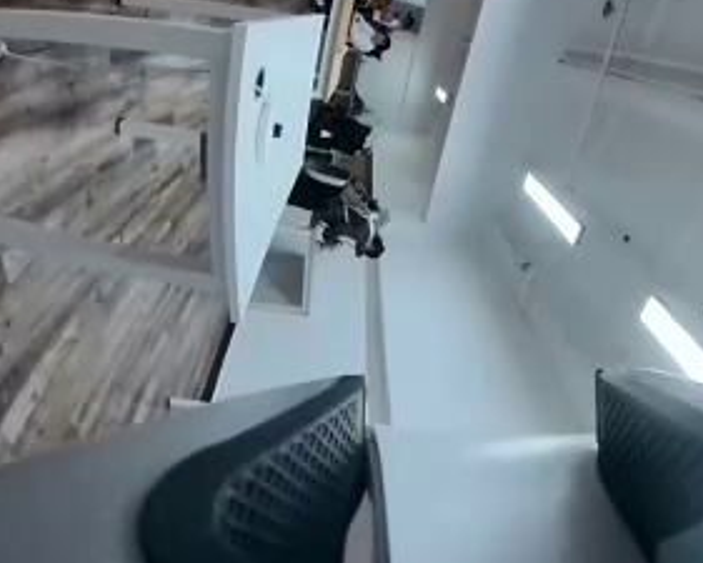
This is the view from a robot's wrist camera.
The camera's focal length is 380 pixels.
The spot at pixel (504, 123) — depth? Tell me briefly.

4.07 meters.

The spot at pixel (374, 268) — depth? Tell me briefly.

4.37 meters.

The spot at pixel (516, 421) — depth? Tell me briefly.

2.91 meters.

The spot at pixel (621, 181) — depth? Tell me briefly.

2.61 meters.

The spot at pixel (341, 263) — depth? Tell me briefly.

4.40 meters.

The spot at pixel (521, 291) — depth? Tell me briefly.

3.88 meters.

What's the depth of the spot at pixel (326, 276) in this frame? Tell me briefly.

About 4.21 meters.

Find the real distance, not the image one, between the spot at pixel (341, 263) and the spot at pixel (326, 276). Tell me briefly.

About 0.28 meters apart.

